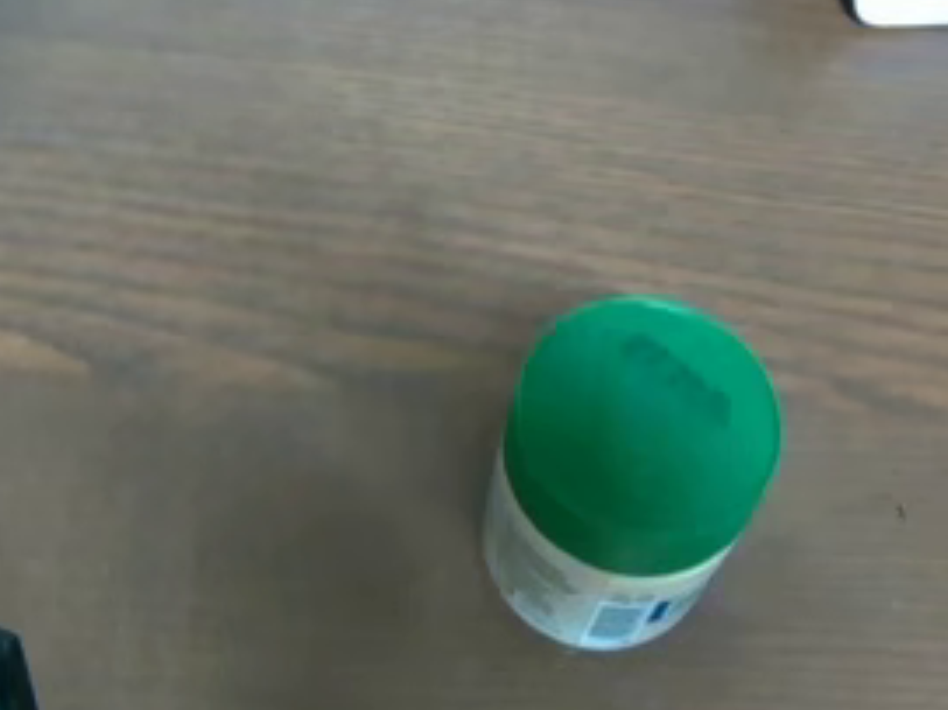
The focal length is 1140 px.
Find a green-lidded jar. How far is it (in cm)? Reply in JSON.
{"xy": [638, 463], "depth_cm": 26.5}
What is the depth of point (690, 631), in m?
0.331
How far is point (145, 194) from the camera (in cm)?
39.2
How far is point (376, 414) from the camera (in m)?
0.356
